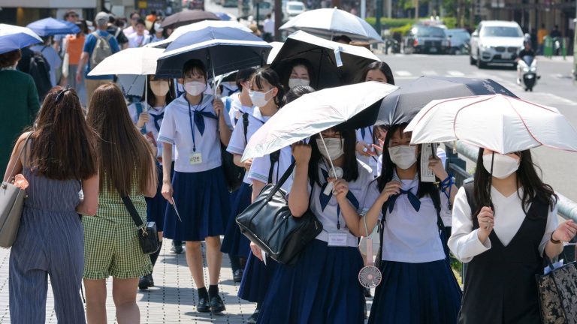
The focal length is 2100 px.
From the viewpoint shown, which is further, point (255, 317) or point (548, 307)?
point (255, 317)

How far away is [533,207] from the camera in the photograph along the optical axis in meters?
9.69

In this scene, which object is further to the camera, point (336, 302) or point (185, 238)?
point (185, 238)

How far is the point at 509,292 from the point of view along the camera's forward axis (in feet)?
31.9

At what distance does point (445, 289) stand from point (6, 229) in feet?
7.58

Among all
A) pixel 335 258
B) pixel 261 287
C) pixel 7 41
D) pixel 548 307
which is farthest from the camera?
pixel 7 41

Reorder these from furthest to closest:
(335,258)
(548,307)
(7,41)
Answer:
(7,41) → (335,258) → (548,307)

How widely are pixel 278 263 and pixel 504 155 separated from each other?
2.49 m

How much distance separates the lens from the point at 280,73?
16.0m

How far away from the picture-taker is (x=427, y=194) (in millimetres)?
11008

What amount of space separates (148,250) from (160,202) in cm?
595

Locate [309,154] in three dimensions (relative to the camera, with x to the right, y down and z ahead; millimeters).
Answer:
(108, -41, 11031)

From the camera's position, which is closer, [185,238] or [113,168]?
[113,168]

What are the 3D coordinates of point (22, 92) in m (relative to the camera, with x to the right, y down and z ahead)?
(-2.32, -0.61, 18.34)

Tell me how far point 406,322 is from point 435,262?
1.33 feet

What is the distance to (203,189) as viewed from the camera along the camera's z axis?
16.2 metres

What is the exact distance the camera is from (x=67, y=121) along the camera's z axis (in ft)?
36.3

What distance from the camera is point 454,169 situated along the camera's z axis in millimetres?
18297

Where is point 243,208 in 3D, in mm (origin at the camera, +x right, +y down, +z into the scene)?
(-331, 342, 15594)

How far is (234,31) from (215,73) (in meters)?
1.06

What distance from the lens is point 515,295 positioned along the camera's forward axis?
973 cm

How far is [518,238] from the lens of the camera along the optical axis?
381 inches

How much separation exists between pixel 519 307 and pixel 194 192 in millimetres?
6734
